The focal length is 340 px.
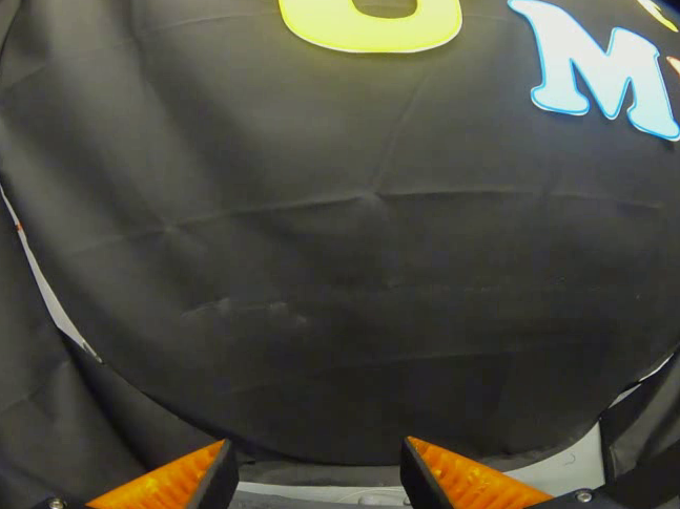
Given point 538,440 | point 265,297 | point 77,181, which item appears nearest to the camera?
point 77,181

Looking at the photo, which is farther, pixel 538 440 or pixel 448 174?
pixel 538 440

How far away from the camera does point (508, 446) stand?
2.263ft

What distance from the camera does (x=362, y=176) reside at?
518 millimetres

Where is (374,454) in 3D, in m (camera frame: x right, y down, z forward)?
(0.091, 0.544, 0.688)

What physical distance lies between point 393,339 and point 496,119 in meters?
0.491

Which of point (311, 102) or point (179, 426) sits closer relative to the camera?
point (311, 102)

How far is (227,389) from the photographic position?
61.3 centimetres

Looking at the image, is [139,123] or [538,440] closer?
[139,123]

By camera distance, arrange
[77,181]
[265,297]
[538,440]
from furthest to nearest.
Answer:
[538,440] → [265,297] → [77,181]

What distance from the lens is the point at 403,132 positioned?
0.495 meters

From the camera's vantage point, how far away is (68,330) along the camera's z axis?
470mm

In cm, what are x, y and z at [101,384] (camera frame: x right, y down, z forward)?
(-45.3, 26.3, 49.1)

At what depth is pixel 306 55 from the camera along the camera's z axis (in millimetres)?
428

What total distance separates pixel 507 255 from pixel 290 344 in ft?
1.449

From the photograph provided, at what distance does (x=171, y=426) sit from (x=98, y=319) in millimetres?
300

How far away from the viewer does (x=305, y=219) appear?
21.03 inches

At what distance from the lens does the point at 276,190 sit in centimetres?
50.8

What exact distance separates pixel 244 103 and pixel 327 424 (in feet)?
2.344

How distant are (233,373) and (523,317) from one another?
1.945 feet

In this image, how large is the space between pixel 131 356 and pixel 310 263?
0.403 meters

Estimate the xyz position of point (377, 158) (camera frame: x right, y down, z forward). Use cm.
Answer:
(5.8, -16.9, 50.9)

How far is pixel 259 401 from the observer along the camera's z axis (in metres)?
0.627
